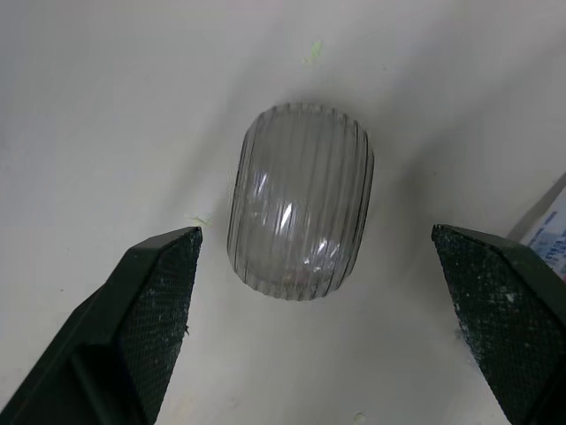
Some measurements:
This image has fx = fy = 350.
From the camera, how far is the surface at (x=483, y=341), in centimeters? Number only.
7.7
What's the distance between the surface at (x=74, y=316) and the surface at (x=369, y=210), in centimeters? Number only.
8.8
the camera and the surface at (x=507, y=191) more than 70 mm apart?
Yep.
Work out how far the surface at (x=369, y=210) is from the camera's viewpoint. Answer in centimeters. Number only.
11.6
